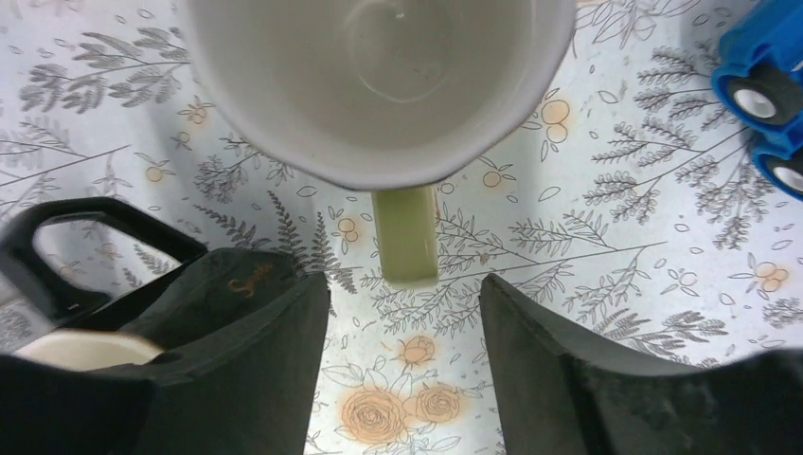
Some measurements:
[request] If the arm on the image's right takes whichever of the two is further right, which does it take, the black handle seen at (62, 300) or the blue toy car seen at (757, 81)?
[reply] the blue toy car
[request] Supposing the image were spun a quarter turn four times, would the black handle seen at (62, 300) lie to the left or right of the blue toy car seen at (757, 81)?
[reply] left
